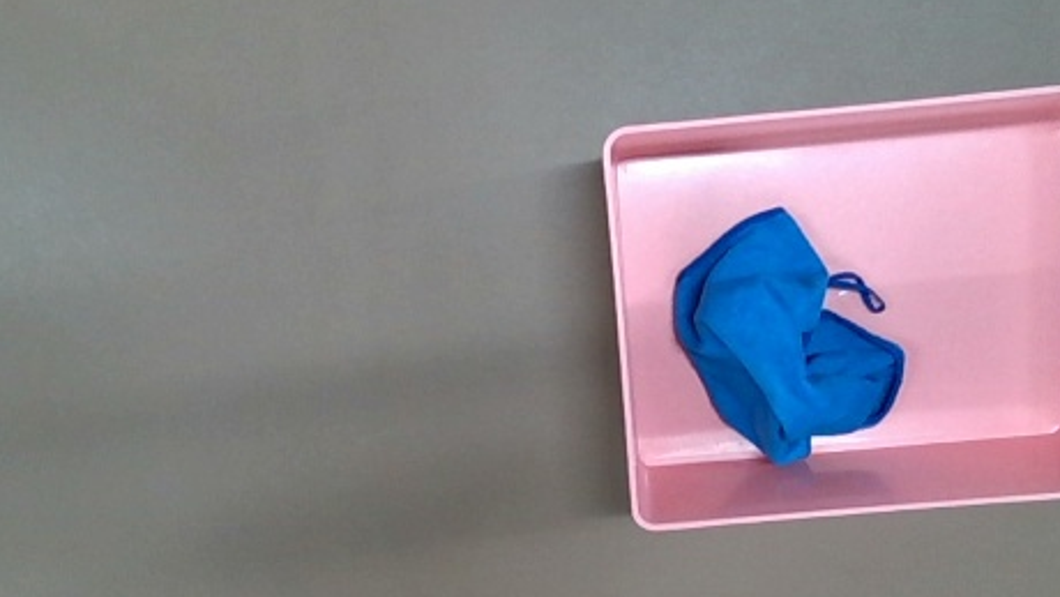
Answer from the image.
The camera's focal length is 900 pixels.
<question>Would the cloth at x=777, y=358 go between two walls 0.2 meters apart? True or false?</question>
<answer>true</answer>
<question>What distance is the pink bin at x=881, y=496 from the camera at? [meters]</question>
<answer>0.553</answer>
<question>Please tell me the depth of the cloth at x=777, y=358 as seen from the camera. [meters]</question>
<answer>0.553</answer>
